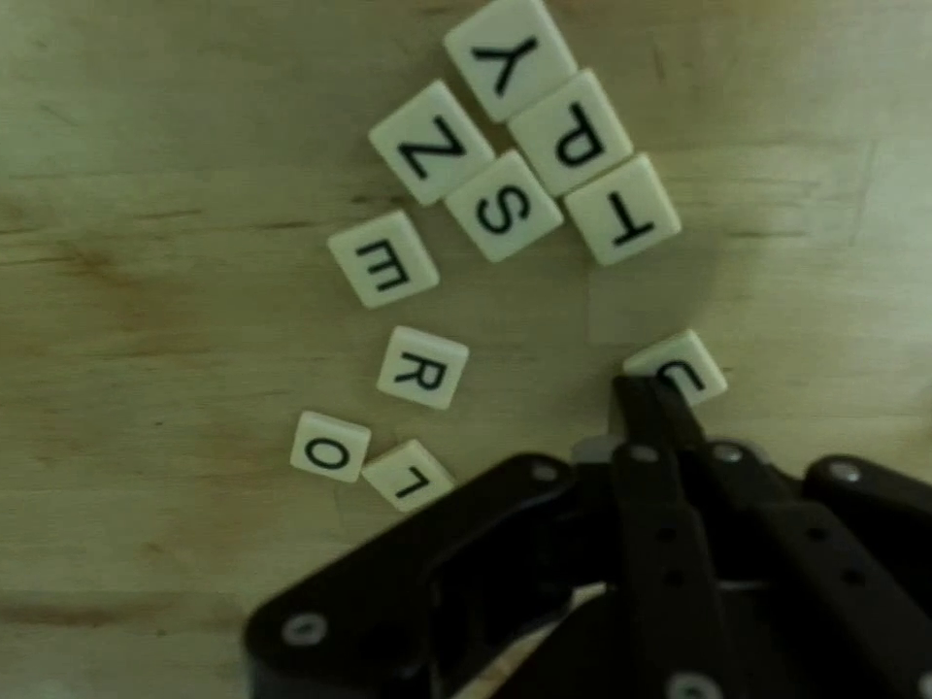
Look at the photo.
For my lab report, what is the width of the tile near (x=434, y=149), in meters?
0.019 m
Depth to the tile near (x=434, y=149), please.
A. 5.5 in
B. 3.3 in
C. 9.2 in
A
